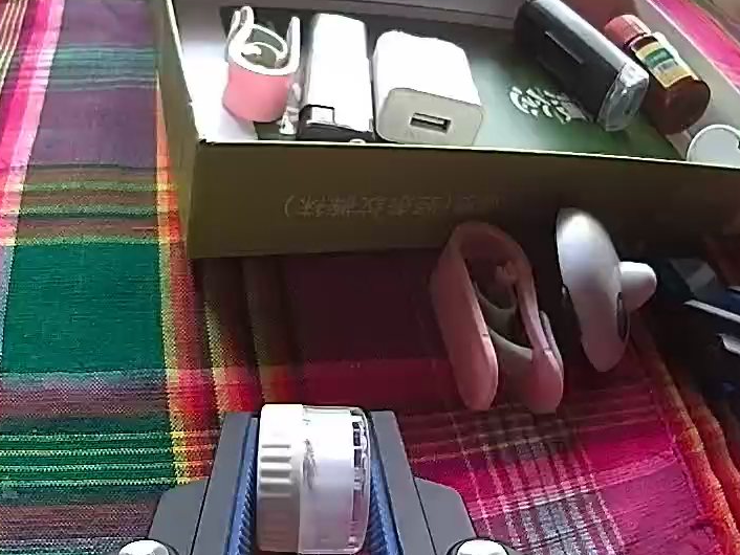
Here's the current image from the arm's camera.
### Starting at the small bottle at <673, 101> in the picture, which horizontal direction leads toward the white charger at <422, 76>, left or right?
Options: left | right
left

### If the right half of the photo were blacked out, could you still see the small bottle at <673, 101>?
Options: no | yes
no

